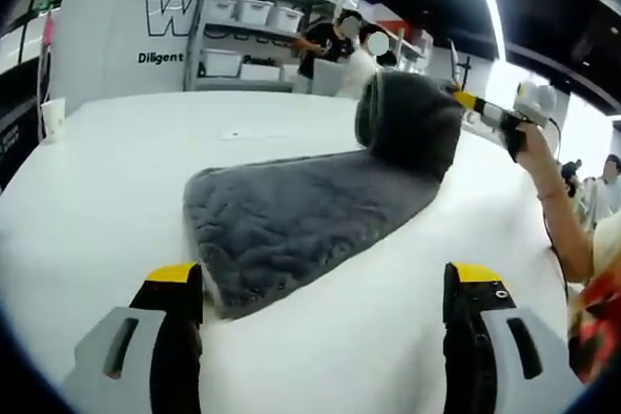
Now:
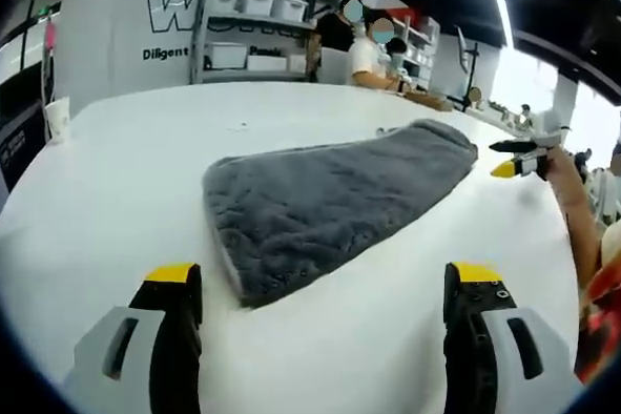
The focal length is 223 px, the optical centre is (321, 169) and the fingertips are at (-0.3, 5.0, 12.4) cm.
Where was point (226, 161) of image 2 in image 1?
[207, 173]
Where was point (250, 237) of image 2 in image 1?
[228, 252]
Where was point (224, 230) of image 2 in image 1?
[202, 244]
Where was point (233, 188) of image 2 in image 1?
[212, 202]
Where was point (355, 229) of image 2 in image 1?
[332, 242]
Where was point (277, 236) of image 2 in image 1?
[255, 250]
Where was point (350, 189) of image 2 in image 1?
[328, 202]
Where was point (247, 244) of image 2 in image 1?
[225, 258]
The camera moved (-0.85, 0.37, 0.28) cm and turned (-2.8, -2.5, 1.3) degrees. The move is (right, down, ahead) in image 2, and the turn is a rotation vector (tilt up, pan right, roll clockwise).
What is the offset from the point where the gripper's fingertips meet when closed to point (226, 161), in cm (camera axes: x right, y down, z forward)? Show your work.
In image 1: (207, 173)
Lens distortion: small
Without the rotation = (207, 173) rotated by (2.8, 2.5, -1.3) degrees = (219, 165)
Shift in x = 219 - 226 = -7 px, too small to triangulate
Depth ~ 23.5 cm
Right of the camera ~ -10.6 cm
Down from the camera ~ -0.8 cm
From the fingertips = (right, down, depth) - fingertips = (-10.6, -0.8, 23.5) - (-0.3, 5.0, 12.4) = (-10.3, -5.8, 11.1) cm
Between the fingers? no
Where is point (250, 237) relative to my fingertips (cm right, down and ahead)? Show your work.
In image 1: (228, 252)
Lens distortion: too large to triangulate
Depth ~ 14.4 cm
Right of the camera ~ -4.9 cm
Down from the camera ~ 4.8 cm
From the fingertips = (right, down, depth) - fingertips = (-4.9, 4.8, 14.4) - (-0.3, 5.0, 12.4) = (-4.6, -0.2, 2.0) cm
Between the fingers? no
